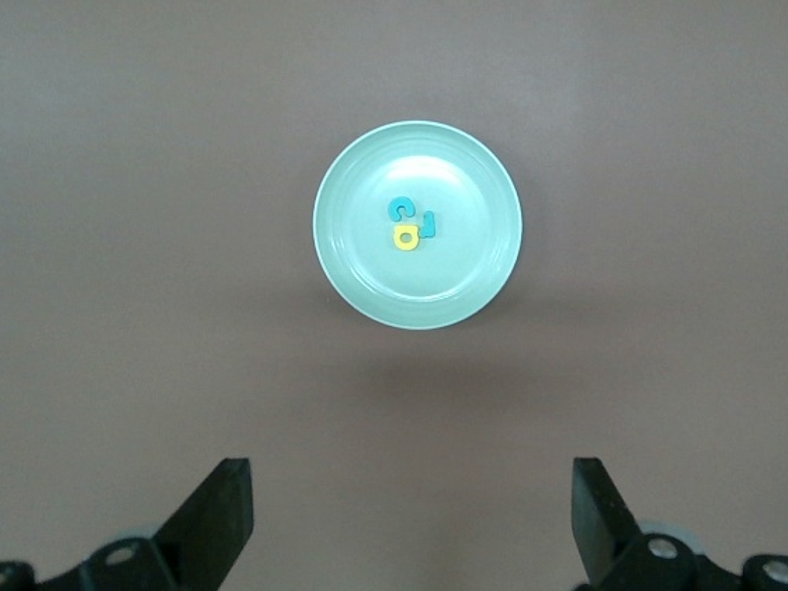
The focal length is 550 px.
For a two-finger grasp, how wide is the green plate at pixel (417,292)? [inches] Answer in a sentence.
For the green plate at pixel (417,292), the width is 7.7 inches.
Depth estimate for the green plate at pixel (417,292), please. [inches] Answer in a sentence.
The green plate at pixel (417,292) lies at roughly 21.3 inches from the camera.
